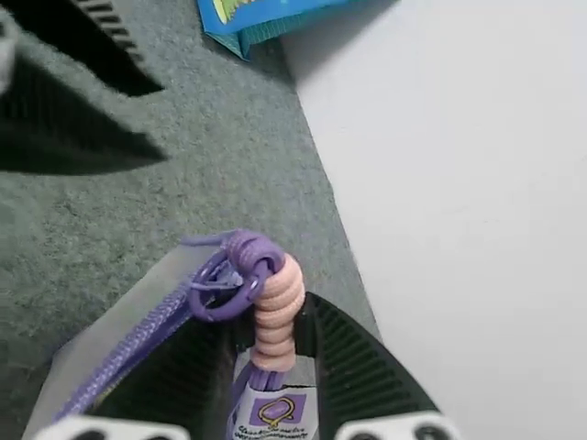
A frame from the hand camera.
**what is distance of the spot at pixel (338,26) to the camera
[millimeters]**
Estimated at 520 mm.

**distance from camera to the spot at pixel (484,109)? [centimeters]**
42.0 cm, roughly.

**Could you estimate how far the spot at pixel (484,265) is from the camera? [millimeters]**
Close to 431 mm.

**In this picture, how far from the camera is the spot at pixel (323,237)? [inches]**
About 20.6 in from the camera.

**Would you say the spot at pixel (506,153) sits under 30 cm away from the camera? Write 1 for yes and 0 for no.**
0

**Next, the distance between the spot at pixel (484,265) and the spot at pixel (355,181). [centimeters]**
Approximately 17.6 cm.

